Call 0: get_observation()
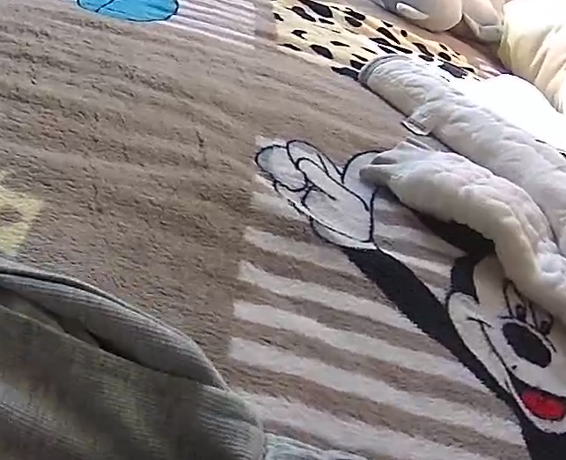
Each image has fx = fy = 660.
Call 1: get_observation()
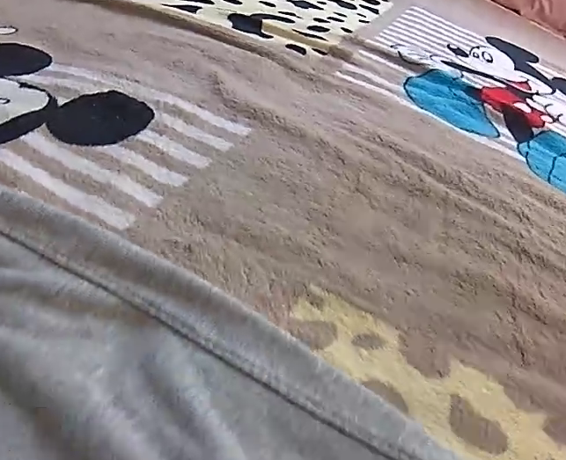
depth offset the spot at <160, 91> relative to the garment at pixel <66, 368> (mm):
194
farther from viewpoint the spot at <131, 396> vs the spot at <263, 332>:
spot at <263, 332>
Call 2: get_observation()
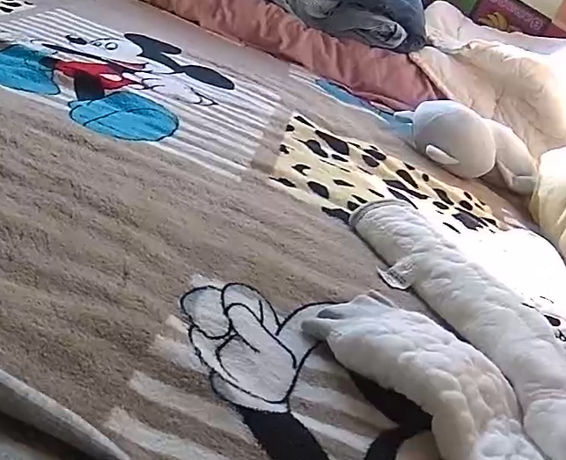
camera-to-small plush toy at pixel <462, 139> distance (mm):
825
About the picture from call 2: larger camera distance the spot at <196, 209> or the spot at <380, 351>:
spot at <196, 209>
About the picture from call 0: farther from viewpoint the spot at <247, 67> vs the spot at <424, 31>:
spot at <424, 31>
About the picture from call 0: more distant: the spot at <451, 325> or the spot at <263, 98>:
spot at <263, 98>
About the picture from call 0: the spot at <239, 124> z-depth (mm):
363
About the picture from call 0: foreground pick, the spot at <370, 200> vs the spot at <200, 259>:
spot at <200, 259>
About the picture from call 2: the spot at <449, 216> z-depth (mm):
647
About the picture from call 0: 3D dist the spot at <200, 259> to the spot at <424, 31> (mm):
673
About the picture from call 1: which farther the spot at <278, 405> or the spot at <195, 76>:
spot at <195, 76>
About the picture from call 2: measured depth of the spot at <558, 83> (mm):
1014
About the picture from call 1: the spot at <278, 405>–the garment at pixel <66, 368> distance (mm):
75
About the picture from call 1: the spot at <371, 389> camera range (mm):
255
